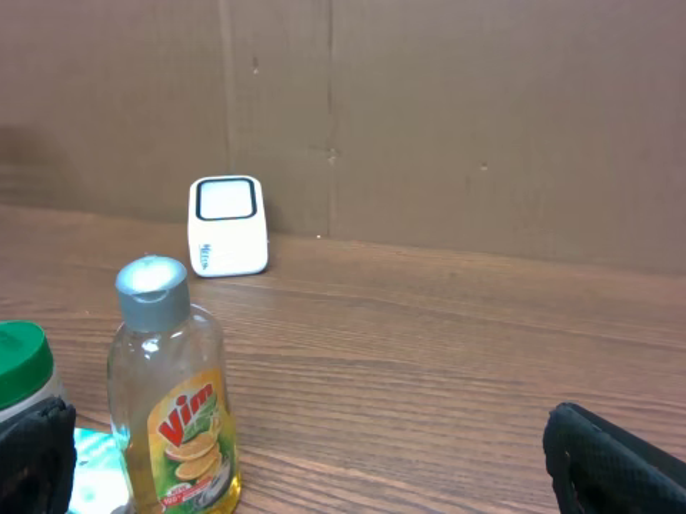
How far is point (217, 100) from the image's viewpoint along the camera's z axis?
61.4 centimetres

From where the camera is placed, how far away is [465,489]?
29.8cm

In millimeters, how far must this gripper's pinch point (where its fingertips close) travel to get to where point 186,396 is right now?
150

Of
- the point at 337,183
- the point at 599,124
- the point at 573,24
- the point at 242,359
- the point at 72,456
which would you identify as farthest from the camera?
the point at 337,183

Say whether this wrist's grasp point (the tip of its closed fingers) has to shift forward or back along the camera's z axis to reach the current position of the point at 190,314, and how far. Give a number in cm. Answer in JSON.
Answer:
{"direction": "forward", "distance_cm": 12.9}

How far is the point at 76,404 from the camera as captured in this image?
35.3 centimetres

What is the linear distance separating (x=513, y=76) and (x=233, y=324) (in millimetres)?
407

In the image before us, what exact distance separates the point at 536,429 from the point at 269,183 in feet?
1.484

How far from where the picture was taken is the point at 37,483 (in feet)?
0.263

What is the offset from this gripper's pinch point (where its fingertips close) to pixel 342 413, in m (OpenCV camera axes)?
(0.003, 0.085, 0.260)

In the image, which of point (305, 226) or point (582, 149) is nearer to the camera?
point (582, 149)

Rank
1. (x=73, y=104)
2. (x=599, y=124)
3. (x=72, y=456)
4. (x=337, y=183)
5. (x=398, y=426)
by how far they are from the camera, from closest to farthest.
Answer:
1. (x=72, y=456)
2. (x=398, y=426)
3. (x=599, y=124)
4. (x=337, y=183)
5. (x=73, y=104)

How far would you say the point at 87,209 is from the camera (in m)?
0.746

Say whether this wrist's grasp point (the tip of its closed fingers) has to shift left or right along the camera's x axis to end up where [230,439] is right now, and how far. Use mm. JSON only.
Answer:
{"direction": "left", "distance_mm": 60}

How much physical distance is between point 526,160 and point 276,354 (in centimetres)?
37.0

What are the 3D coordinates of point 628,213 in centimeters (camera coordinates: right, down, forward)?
(33.4, -5.1, 55.5)

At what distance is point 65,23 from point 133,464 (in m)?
0.641

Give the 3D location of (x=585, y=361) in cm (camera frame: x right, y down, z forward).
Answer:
(21.5, 9.3, 42.0)

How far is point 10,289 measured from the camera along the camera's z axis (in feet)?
1.673

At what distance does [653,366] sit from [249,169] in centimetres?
51.5

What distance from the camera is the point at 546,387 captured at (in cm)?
38.7

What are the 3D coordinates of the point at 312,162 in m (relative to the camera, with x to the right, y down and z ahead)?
(-0.042, -0.127, 0.619)

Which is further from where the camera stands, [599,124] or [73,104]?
[73,104]

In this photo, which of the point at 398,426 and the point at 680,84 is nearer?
the point at 398,426

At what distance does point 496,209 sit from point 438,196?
0.243 ft

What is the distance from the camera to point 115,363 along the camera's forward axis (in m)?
0.219

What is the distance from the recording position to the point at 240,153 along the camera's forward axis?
0.638 m
